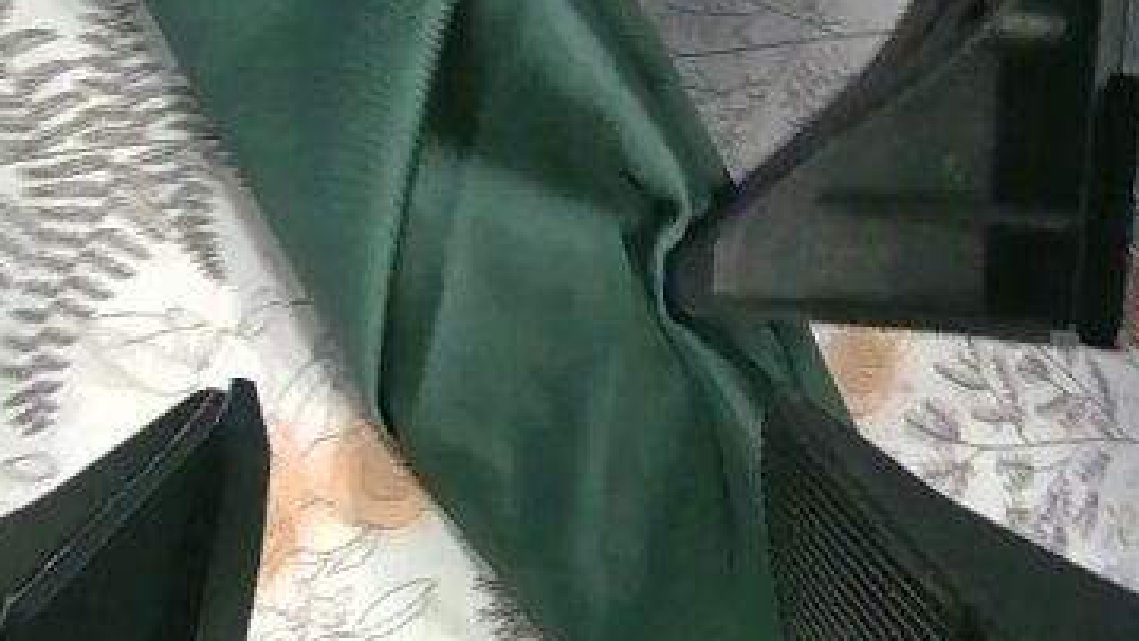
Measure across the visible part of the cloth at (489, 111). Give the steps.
True size ≈ 8.3 cm
Opposite edges: (273, 233), (644, 25)
Apparent size = √((644 - 273)² + (233 - 25)²) = 425 px
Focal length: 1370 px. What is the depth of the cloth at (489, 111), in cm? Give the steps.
Distance from the camera = focal length × true size / apparent size = 1370 × 8.3 / 425 = 26.8 cm
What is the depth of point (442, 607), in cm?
29.7
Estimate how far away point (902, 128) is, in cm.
26.1
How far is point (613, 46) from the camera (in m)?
0.27
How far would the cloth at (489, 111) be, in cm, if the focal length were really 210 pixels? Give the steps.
Distance from the camera = focal length × true size / apparent size = 210 × 8.3 / 425 = 4.1 cm
